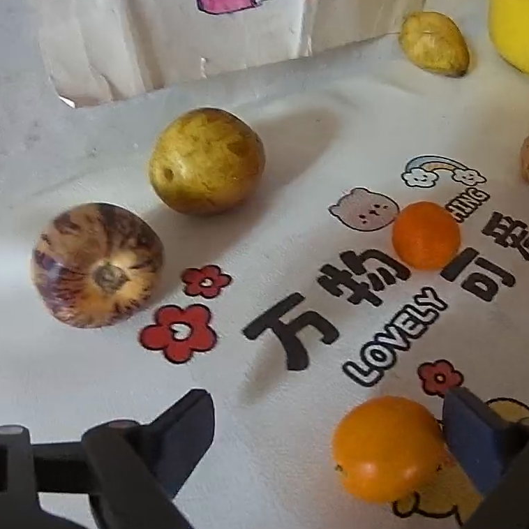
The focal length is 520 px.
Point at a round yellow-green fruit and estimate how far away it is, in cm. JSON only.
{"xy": [208, 156], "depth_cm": 22.7}
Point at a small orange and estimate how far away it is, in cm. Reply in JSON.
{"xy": [386, 446], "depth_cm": 14.7}
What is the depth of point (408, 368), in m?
0.207
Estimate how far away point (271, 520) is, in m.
0.154
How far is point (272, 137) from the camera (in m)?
0.327
